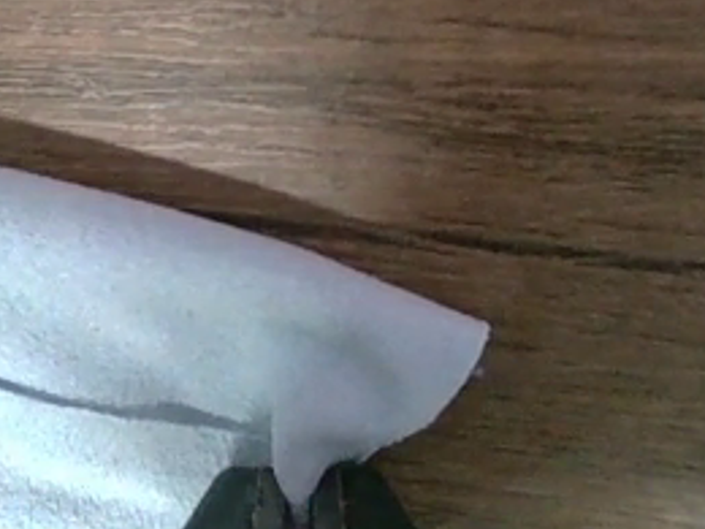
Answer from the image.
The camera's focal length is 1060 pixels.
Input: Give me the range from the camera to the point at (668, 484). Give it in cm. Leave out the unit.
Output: 9.0
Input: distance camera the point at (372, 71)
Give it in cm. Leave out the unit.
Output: 7.6
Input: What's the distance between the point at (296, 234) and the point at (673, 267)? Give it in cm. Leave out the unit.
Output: 2.8
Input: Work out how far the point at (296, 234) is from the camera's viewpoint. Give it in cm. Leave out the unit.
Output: 8.5
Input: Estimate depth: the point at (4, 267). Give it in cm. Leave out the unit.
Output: 8.8
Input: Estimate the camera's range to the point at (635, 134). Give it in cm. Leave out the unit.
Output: 7.5
